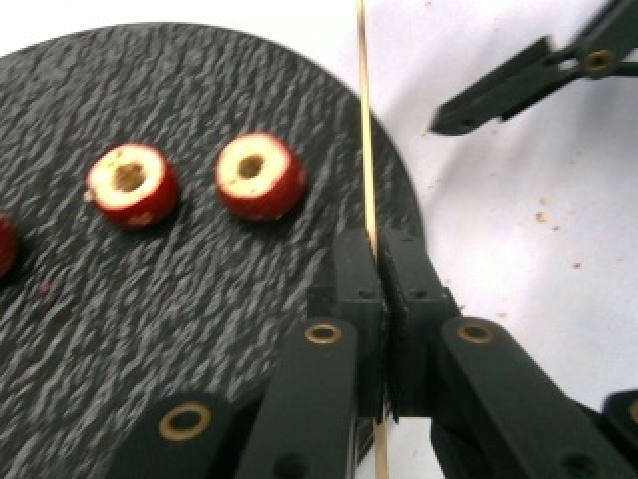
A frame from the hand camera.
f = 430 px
Between the point at 537,252 and the point at 567,28, the object deeper in the scene is the point at 567,28.
The range from the camera to the point at 415,250 is 9 cm.
The z-distance from the camera to the point at 507,346 is 7 cm.
